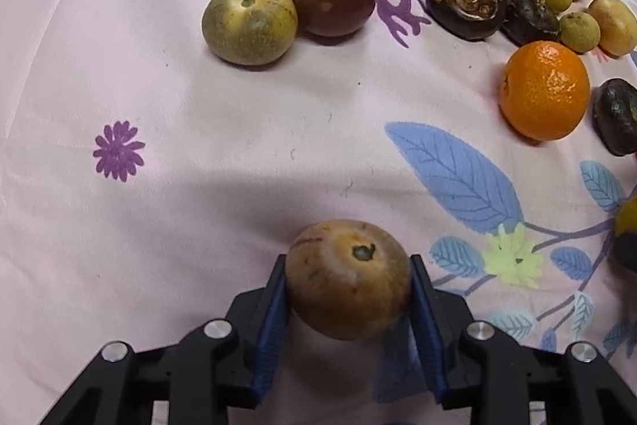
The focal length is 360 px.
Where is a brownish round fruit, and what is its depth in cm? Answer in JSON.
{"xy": [346, 271], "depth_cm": 9.9}
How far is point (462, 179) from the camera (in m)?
0.147
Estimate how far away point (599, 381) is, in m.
0.052
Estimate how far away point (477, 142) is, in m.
0.154
